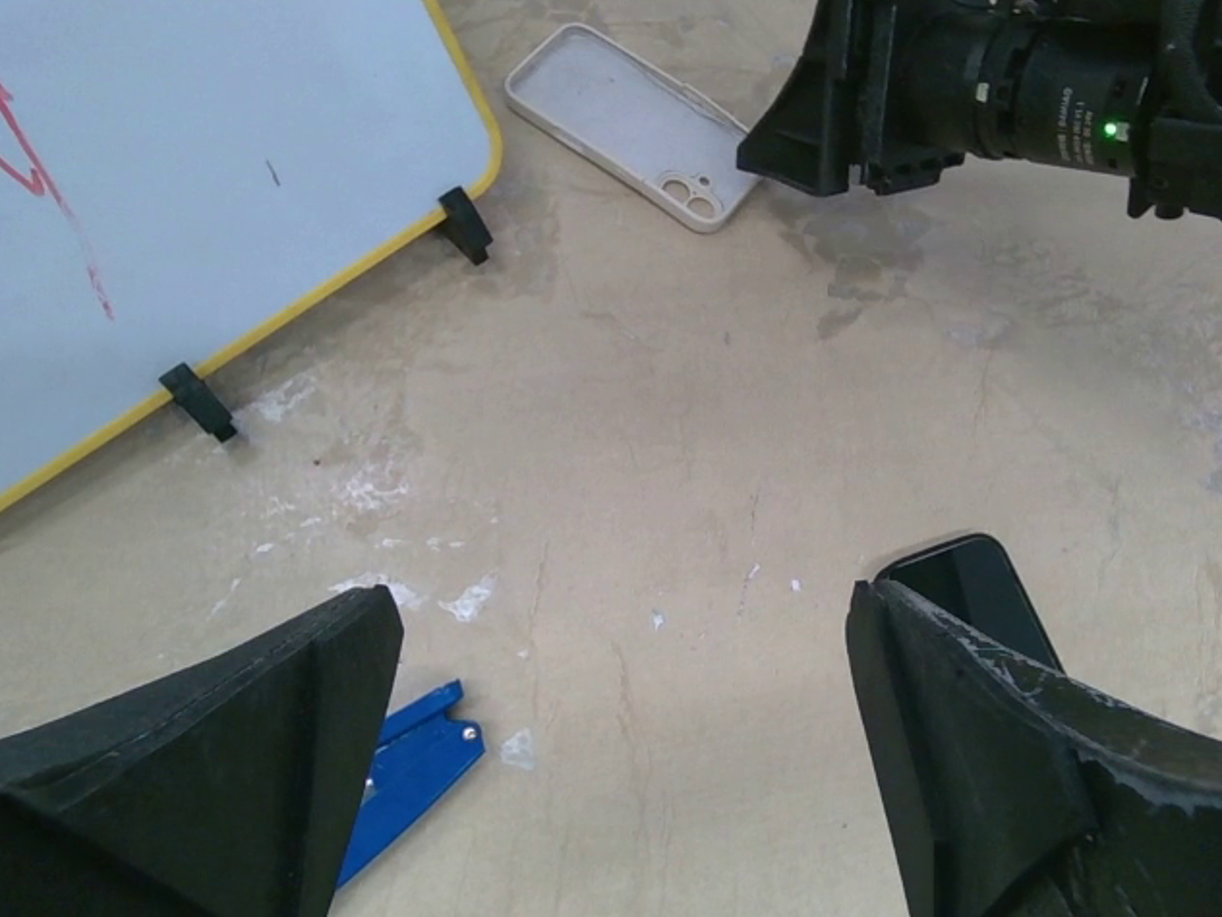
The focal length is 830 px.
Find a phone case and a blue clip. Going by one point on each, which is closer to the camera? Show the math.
Phone case: pixel (631, 118), depth: about 48.9 cm
Blue clip: pixel (432, 747), depth: about 33.4 cm
Compare the depths: 33.4 < 48.9
Answer: blue clip
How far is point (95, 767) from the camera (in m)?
0.071
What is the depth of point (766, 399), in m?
0.441
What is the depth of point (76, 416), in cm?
34.6
